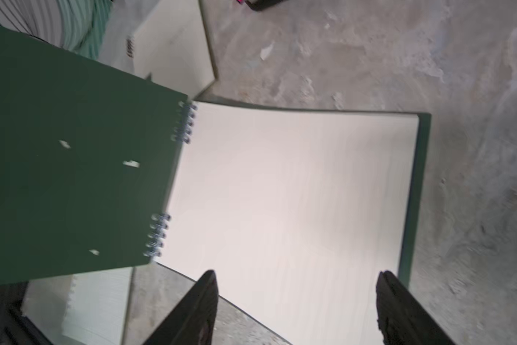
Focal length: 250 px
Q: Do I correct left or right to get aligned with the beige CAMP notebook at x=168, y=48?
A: Left, that's it.
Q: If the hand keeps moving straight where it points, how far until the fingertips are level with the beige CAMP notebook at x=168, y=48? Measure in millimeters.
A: 377 millimeters more.
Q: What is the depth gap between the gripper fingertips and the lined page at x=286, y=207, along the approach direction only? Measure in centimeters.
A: Roughly 11.8 centimeters.
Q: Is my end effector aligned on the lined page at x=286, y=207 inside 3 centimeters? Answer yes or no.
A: no
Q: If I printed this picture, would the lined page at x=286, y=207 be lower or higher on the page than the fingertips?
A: The lined page at x=286, y=207 is higher in the picture.
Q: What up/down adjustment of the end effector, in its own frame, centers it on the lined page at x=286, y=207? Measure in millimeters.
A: You'd move 63 millimeters down.
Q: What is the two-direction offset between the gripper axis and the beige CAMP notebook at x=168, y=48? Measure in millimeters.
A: It's 213 millimeters left and 37 millimeters up.
